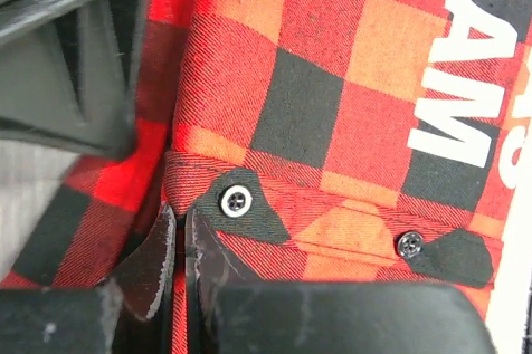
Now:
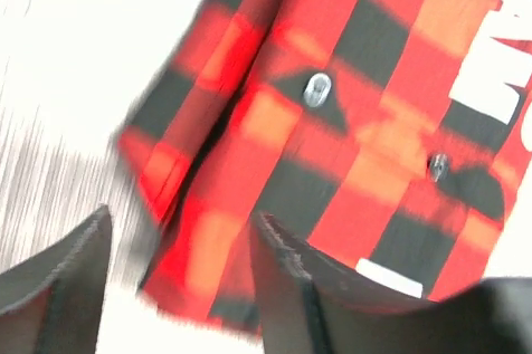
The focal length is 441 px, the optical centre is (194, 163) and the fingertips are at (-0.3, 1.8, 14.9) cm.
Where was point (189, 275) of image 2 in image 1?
out of view
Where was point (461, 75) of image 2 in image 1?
[415, 124]
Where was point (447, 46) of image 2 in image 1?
[392, 92]
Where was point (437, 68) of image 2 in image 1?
[384, 124]
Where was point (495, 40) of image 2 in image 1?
[450, 70]
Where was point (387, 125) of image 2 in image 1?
[335, 215]
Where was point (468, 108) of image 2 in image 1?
[433, 157]
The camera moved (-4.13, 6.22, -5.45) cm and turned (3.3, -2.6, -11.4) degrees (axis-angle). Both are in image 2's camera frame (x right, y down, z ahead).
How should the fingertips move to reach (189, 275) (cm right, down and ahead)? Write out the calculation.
Same point in image 1: out of view, so can't triangulate
Depth ≈ 21.6 cm
Right of the camera = (x − centre x) × depth / focal length = (189 − 194) × 21.6 / 441 = -0.2 cm
Down from the camera = (y − centre y) × depth / focal length = (275 − 163) × 21.6 / 441 = 5.5 cm
From the fingertips = (right, down, depth) − fingertips = (-0.2, 5.5, 21.6) − (-0.3, 1.8, 14.9) = (0.1, 3.7, 6.7) cm
Is that point where the fingertips would close? no
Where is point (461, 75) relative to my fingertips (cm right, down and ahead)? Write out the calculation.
Same point in image 1: (415, 124)
Lens distortion: small
With the camera's turn undone = (415, 124) rotated by (-3.3, 2.6, 11.4) degrees = (441, 196)
Parallax in y = 196 − 75 = 121 px
Pixels from centre = 196 − 163 = 33 px
Depth = (focal length × move down − pixels from centre × move ahead) / parallax = (441 × 6.22 − 33 × (-5.45)) / 121 = (2743.02 − (-179.85)) / 121 = 2922.87 / 121 = 24.2 cm
Right of the camera ≈ 14.9 cm
Down from the camera ≈ -4.9 cm
From the fingertips = (right, down, depth) − fingertips = (14.9, -4.9, 24.2) − (-0.3, 1.8, 14.9) = (15.2, -6.7, 9.3) cm
Is that point where the fingertips would close? no
